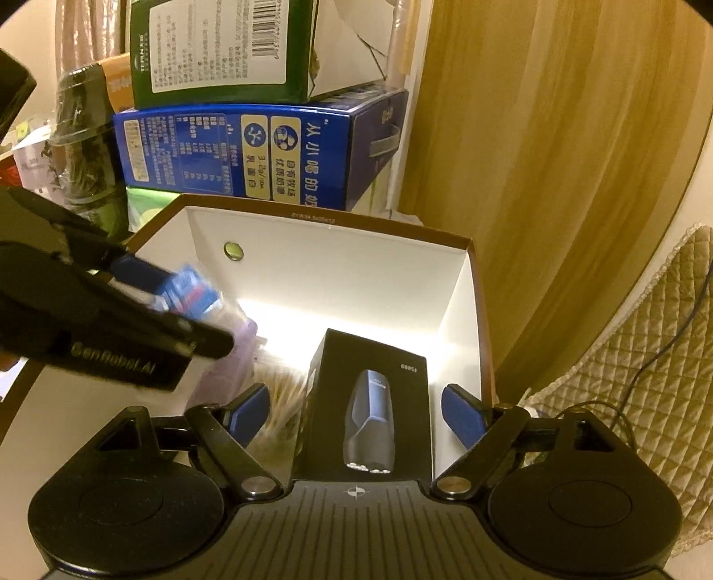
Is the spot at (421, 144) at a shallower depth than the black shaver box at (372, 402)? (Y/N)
N

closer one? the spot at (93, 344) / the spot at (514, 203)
The spot at (93, 344)

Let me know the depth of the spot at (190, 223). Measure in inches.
10.6 in

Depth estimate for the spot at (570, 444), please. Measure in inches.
2.5 in

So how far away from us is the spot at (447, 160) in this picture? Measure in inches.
16.6 in

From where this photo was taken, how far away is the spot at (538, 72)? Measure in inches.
11.9 in

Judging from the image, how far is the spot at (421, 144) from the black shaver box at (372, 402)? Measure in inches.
14.1 in

